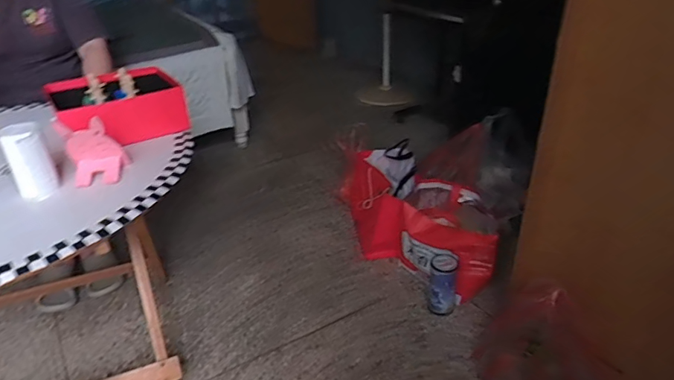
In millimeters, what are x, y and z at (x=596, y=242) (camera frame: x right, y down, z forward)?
(517, 104, 958)

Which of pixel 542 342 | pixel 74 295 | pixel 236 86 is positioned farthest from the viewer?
pixel 236 86

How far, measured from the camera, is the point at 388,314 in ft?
4.44

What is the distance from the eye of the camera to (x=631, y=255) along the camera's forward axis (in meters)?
0.94

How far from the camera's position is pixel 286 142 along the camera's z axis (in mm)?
2224

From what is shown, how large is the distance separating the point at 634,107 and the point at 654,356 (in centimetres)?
71.7

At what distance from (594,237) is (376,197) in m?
0.76

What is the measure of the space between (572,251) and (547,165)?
0.18 m

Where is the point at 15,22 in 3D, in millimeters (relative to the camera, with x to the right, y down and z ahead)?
(-927, -482, 1388)

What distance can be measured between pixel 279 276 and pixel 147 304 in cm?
49.1

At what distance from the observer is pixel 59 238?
2.716ft

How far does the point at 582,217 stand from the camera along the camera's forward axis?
927 millimetres

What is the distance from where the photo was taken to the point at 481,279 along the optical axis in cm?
134.5

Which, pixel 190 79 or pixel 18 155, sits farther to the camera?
pixel 190 79

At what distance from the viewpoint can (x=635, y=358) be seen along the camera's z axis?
1.10m

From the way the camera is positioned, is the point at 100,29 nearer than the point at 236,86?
Yes

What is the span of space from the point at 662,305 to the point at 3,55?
1799 mm

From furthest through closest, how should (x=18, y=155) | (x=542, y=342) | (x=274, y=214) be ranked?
(x=274, y=214) > (x=542, y=342) > (x=18, y=155)

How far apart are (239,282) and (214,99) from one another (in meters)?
0.92

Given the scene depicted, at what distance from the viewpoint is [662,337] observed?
3.405 ft

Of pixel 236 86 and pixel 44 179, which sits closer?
pixel 44 179

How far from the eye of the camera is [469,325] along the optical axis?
131.3 cm

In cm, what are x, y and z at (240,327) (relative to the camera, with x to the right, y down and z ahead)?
(-26.5, 37.7, 132.1)
